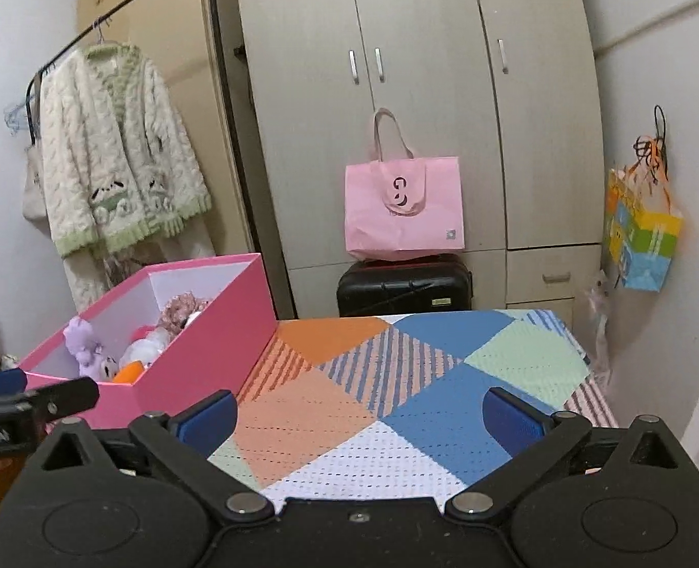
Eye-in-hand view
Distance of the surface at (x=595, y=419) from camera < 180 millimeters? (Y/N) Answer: N.
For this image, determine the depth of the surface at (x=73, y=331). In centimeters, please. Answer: The camera is 35.4 centimeters from the surface at (x=73, y=331).
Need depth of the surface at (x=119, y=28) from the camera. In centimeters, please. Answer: It's roughly 106.6 centimeters from the lens.
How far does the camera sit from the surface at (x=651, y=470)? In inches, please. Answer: Approximately 2.0 inches.
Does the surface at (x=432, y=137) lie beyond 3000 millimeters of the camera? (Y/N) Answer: N.
